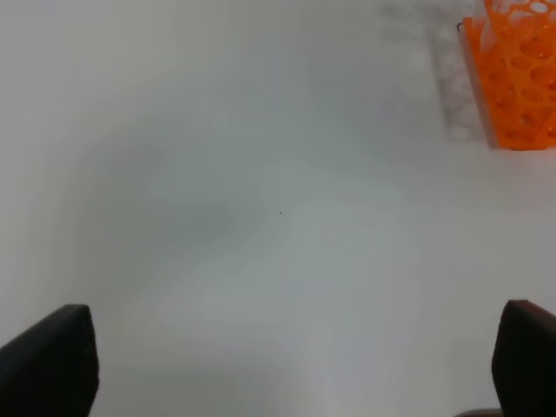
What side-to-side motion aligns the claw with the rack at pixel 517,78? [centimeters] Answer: right: 19.6
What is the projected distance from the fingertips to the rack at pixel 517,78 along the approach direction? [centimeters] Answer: 35.2
